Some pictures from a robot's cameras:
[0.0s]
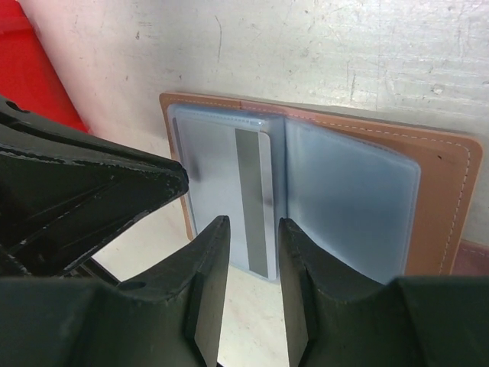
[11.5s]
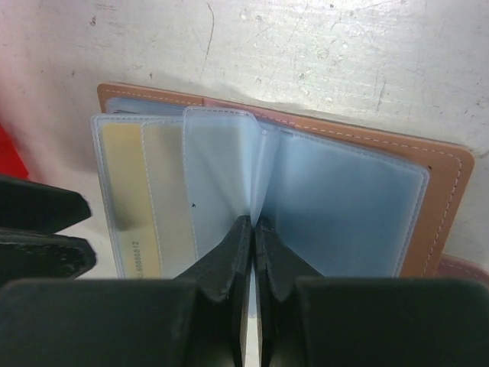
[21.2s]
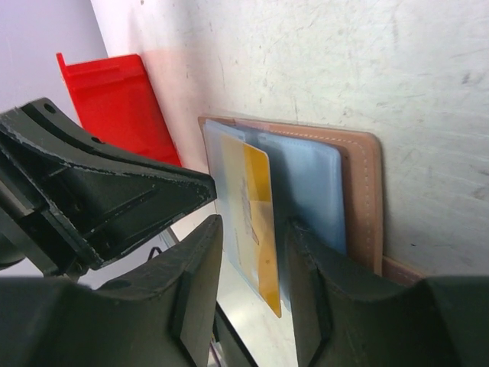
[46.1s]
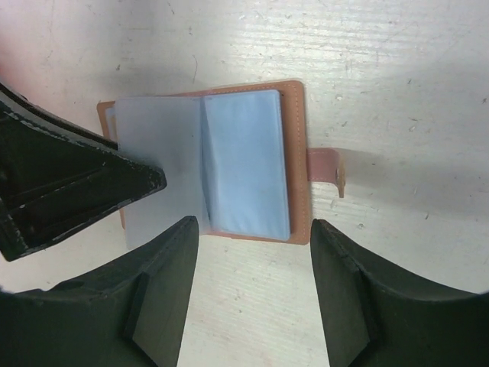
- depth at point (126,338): 2.7 in
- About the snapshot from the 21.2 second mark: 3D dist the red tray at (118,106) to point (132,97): 0.7 in
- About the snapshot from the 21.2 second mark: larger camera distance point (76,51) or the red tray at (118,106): point (76,51)
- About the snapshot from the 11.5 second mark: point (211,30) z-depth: 5.0 in
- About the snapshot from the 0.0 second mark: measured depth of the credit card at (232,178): 6.6 in
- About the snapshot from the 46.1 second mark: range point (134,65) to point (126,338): 8.4 in
